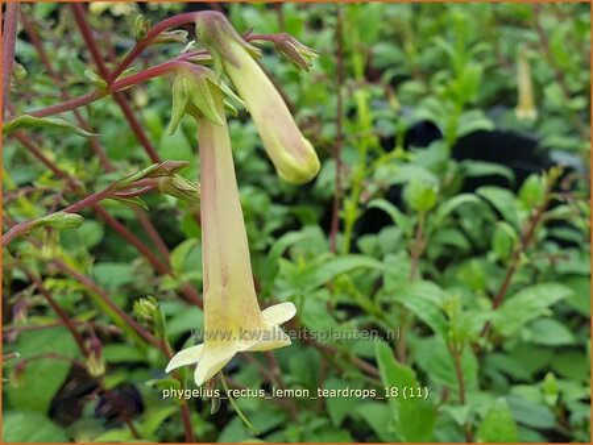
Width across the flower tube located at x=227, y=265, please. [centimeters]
Approx. 0.7 cm

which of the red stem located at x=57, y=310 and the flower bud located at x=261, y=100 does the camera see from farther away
The red stem

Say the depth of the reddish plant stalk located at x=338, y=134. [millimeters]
Approx. 313 mm

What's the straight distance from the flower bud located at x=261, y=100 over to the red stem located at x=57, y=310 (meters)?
Approx. 0.099 m

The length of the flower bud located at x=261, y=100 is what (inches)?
Approx. 1.1 in

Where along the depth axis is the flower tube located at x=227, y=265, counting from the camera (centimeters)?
Approx. 18.8 cm

